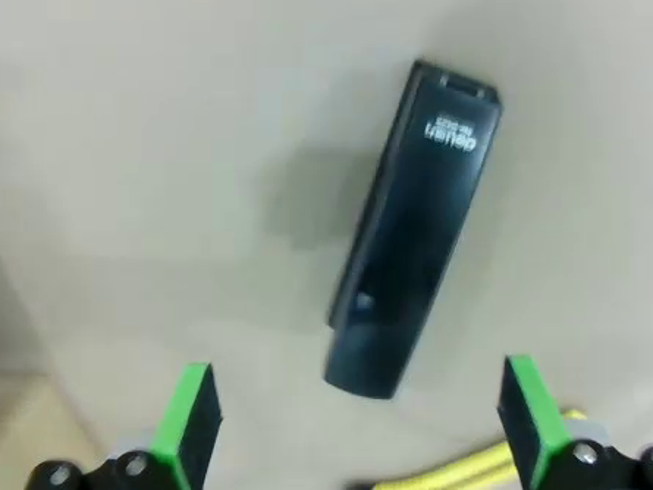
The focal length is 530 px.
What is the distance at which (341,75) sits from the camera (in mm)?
188

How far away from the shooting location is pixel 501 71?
0.179 metres

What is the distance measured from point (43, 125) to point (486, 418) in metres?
0.256

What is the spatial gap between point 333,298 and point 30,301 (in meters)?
0.169

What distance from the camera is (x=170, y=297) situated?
244mm

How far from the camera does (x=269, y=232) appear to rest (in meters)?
0.221

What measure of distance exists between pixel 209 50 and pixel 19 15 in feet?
0.307

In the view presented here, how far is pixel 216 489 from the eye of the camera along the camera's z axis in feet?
1.015

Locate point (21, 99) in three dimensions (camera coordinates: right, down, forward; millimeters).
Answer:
(-139, -64, 208)

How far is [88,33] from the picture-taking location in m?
0.191

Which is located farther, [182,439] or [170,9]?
[170,9]

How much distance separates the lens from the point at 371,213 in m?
0.172

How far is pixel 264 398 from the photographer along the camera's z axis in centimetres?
26.5

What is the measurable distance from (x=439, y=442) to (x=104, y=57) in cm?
24.4

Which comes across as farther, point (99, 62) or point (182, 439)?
point (99, 62)

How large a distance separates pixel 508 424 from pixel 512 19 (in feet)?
0.446

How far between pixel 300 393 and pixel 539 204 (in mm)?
147

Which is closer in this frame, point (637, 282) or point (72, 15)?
point (72, 15)

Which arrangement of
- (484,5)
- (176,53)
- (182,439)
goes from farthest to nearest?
1. (176,53)
2. (484,5)
3. (182,439)

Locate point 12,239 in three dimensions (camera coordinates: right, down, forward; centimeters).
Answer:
(-16.3, -0.1, 24.4)

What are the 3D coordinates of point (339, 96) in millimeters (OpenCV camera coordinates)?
(5, -55, 191)

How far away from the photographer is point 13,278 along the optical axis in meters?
0.255

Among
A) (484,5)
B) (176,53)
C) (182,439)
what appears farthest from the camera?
(176,53)
